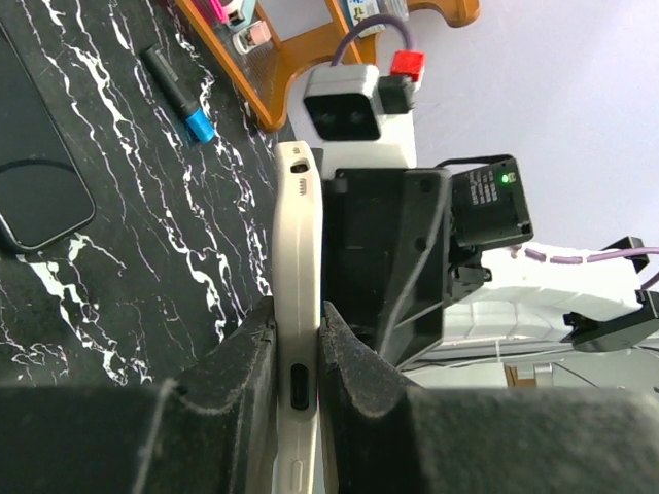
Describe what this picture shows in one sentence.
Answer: A dark gripper holds a long white plastic piece above a black marble-patterned surface, with a marker-like object, a wooden shelf and a black-and-white robot arm nearby.
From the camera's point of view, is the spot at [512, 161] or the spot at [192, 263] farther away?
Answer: The spot at [192, 263]
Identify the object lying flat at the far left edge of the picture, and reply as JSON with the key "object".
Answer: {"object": "dark, glossy flat slab with rounded corners, like a phone or tablet"}
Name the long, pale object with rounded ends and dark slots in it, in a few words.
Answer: a white plastic strip or casing
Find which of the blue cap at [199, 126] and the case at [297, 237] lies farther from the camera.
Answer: The blue cap
